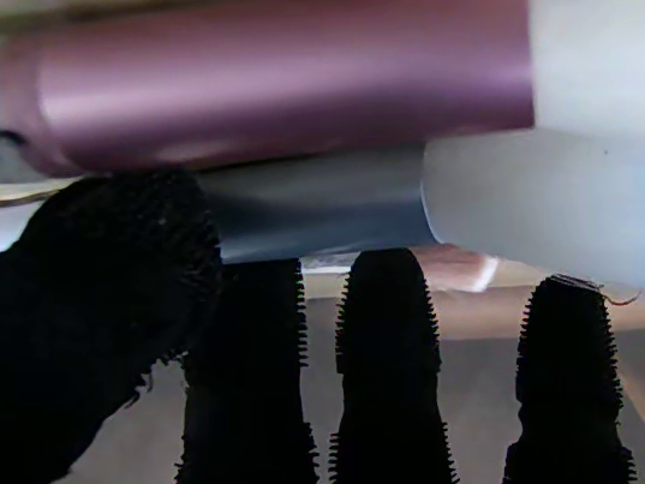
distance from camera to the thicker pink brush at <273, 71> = 1.9 in
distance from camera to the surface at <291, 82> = 1.9 in
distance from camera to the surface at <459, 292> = 16.9 in
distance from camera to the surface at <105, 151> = 2.2 in
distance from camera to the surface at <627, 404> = 14.7 in
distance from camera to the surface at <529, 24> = 1.6 in
